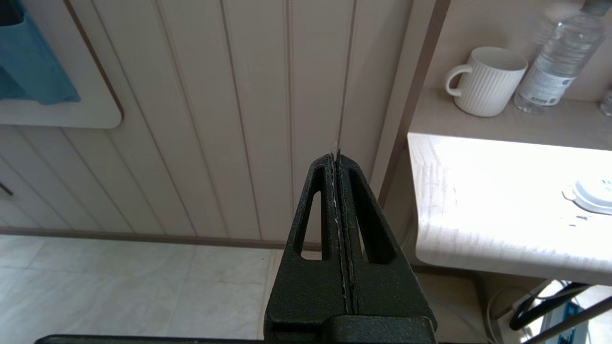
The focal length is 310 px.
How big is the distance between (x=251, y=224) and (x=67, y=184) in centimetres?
63.0

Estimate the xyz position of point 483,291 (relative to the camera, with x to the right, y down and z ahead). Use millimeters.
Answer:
(645, 416, 1120)

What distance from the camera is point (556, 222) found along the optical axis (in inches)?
16.44

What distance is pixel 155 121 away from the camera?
78.8 cm

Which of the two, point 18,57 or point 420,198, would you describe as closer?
point 420,198

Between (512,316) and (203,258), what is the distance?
1118 millimetres

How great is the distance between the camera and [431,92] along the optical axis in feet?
2.057

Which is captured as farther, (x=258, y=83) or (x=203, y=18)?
(x=258, y=83)

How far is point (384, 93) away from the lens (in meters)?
0.663

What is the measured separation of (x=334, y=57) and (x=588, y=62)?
475 mm

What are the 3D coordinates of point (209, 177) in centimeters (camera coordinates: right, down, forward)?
(-29.0, 0.0, 92.9)

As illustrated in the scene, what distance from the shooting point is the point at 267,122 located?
75.3 cm

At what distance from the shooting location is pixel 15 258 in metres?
1.218

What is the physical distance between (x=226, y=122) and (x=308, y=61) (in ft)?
0.856

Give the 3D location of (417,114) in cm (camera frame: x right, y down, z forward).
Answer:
(20.7, -11.7, 57.8)

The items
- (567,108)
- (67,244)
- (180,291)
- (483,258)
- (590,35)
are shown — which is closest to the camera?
(483,258)

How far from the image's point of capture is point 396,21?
1.828 ft

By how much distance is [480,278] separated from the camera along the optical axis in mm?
1144

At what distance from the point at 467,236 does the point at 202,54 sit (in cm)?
59.0

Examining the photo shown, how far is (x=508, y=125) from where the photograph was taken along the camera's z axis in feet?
1.816

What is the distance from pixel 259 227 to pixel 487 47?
84.3 cm

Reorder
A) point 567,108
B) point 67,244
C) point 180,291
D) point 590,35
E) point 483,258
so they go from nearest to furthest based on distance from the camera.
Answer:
point 483,258
point 590,35
point 567,108
point 180,291
point 67,244

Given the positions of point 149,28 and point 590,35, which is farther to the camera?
point 149,28
